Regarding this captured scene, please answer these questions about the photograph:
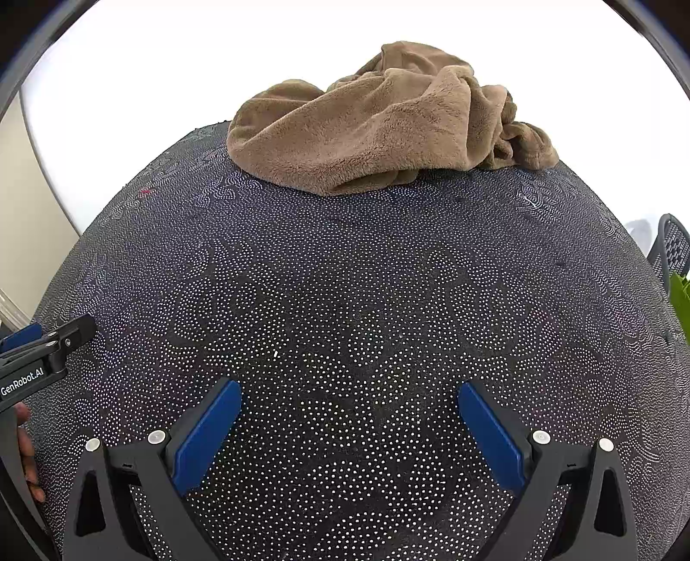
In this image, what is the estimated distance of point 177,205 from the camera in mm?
192

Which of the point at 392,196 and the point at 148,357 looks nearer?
the point at 148,357

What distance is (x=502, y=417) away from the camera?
0.071 m

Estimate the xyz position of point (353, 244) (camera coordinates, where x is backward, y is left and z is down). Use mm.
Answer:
(-153, -3, -32)

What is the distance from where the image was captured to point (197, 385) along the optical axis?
102mm

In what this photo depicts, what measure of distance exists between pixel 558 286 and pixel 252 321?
0.603 feet

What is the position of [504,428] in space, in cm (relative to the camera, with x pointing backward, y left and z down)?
(-6.6, -4.8, 4.0)

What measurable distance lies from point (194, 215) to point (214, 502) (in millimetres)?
193

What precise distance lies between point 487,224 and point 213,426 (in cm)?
19.6

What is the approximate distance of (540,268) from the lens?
0.143 metres

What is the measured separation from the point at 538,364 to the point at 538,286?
54mm

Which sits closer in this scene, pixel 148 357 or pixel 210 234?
pixel 148 357

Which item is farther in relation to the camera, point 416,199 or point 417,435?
point 416,199

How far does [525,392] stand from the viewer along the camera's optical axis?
0.098m

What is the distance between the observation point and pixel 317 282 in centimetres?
13.7

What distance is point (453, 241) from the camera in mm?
155

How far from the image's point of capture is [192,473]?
55 millimetres

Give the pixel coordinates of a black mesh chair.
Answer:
(673, 246)
